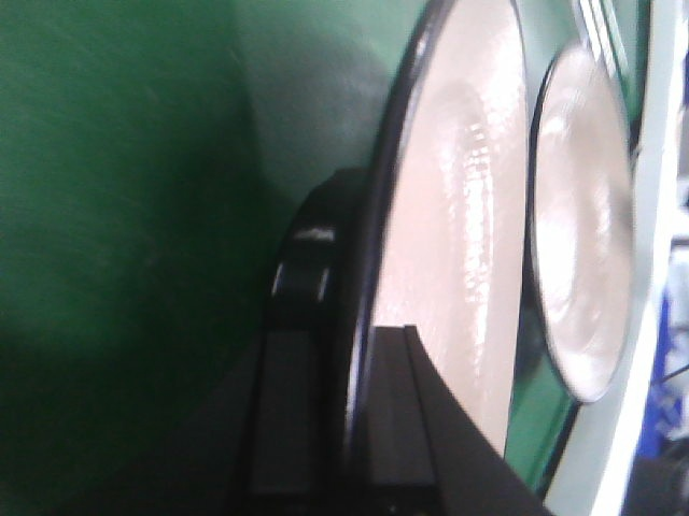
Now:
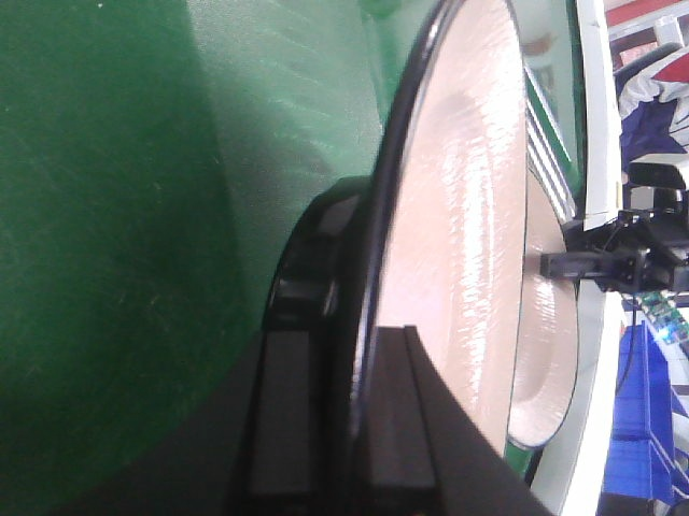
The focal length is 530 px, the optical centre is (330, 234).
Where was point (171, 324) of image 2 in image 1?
[172, 293]
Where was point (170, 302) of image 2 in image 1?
[171, 264]
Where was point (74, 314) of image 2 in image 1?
[27, 287]
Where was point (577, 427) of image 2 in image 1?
[621, 387]
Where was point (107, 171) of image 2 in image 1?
[73, 68]
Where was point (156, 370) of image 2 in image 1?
[151, 358]
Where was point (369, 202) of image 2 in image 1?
on the gripper
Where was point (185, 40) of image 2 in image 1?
out of view
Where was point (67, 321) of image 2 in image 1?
[15, 298]
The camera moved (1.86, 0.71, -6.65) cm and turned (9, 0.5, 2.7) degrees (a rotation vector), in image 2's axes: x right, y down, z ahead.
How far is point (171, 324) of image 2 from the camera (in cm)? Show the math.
Match in image 1: (172, 293)
Lens distortion: small
Without the rotation = (172, 293) rotated by (-9, -0.5, -2.7) degrees = (167, 388)
Disparity in y = 388 - 324 = 64 px
Pixels from centre = 388 - 234 = 154 px
Depth = (focal length * move down - pixels from centre * move ahead) / disparity = (530 * 0.71 - 154 * (-6.65)) / 64 = (376.3 - (-1024.1)) / 64 = 1400.4 / 64 = 21.9 cm
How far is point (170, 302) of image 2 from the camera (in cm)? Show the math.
Match in image 1: (171, 264)
Lens distortion: small
Without the rotation = (171, 264) rotated by (-9, -0.5, -2.7) degrees = (166, 357)
Disparity in y = 357 - 302 = 55 px
Pixels from centre = 357 - 234 = 123 px
Depth = (focal length * move down - pixels from centre * move ahead) / disparity = (530 * 0.71 - 123 * (-6.65)) / 55 = (376.3 - (-817.95)) / 55 = 1194.25 / 55 = 21.7 cm
